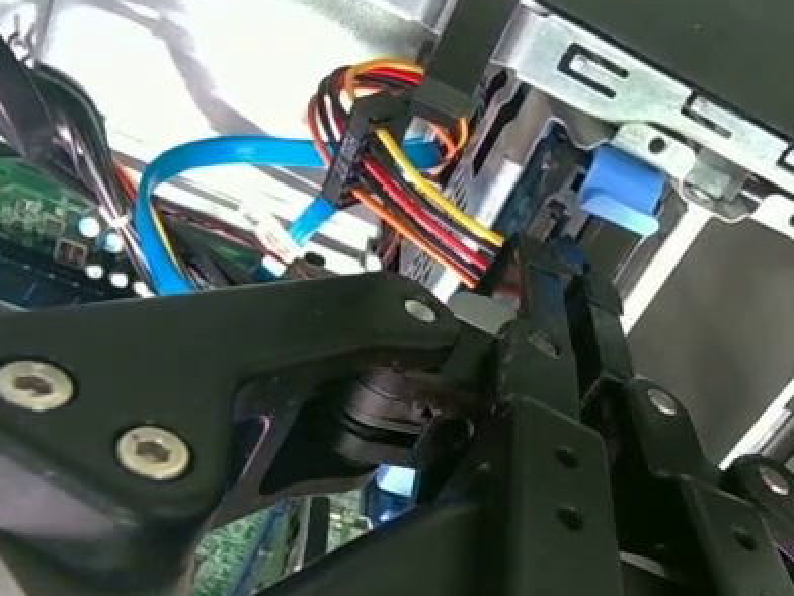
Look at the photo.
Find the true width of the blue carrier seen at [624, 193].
Around 1.6 centimetres.
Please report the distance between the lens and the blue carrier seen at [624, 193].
Around 16.2 centimetres.
